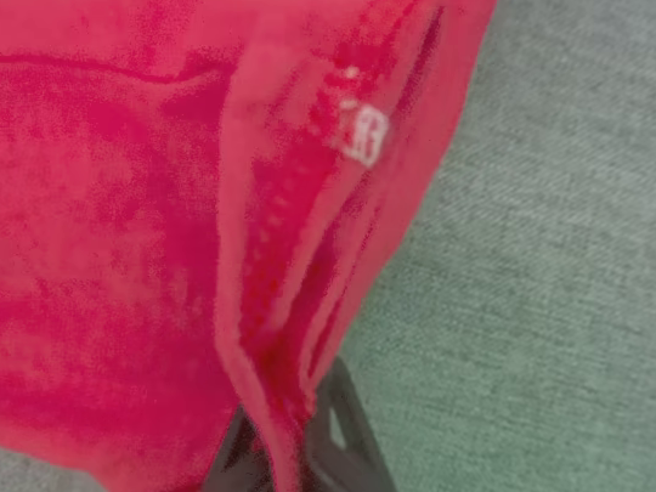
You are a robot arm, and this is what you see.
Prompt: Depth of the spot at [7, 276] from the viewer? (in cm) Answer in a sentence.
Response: The image puts the spot at [7, 276] at a depth of 10.3 cm.

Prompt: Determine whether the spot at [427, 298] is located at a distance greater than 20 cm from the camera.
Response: No

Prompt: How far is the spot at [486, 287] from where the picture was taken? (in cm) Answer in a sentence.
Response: From the viewpoint of this photo, the spot at [486, 287] is 11.0 cm away.

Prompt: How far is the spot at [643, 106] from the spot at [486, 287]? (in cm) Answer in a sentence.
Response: The spot at [486, 287] lies at a distance from the spot at [643, 106] of about 4.3 cm.

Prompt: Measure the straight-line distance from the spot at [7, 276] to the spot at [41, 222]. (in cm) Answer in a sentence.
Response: The distance separating the spot at [7, 276] and the spot at [41, 222] is roughly 1.2 cm.

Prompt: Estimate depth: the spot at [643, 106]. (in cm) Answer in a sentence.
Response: From the lens, the spot at [643, 106] is about 11.1 cm away.

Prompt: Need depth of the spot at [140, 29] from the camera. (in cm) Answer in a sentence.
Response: The scene depth at the spot at [140, 29] is 9.8 cm.

